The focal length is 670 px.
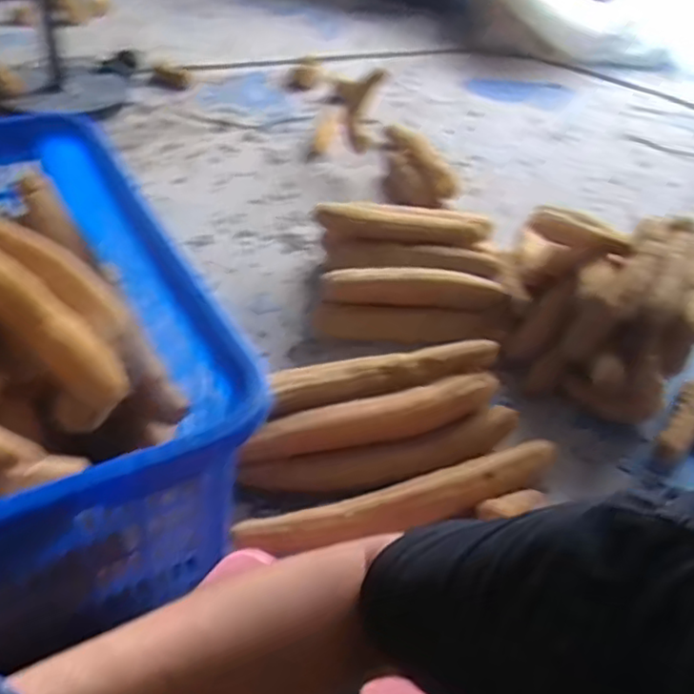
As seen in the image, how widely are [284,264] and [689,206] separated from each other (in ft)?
4.928

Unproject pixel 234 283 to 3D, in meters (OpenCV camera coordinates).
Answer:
(-0.265, -0.149, 1.566)

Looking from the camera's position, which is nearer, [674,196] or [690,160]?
[674,196]

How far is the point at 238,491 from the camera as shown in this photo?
107.8 centimetres

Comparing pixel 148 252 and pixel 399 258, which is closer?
pixel 148 252

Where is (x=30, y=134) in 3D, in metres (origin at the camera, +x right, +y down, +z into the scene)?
(-0.550, -0.368, 1.159)

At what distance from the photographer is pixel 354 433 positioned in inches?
43.57

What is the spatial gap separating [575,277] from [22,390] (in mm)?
1070

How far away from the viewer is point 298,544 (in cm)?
97.6

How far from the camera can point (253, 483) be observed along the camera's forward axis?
1.082m

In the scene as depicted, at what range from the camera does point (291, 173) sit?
210.5cm

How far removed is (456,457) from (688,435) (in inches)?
18.18

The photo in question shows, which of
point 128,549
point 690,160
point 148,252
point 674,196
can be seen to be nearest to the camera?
point 128,549

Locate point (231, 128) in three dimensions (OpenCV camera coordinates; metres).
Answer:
(-0.396, -0.748, 2.285)

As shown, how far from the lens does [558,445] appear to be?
3.868 ft

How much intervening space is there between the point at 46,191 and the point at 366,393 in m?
0.605

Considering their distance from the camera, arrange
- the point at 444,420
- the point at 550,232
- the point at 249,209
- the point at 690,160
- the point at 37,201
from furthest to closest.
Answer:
the point at 690,160 → the point at 249,209 → the point at 550,232 → the point at 444,420 → the point at 37,201

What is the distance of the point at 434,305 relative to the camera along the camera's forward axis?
141.6 centimetres

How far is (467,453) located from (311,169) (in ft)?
4.114

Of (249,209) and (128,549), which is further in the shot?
(249,209)

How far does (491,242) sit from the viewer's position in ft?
5.479

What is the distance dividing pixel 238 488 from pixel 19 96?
5.750 feet

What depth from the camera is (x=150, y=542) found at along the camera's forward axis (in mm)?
776
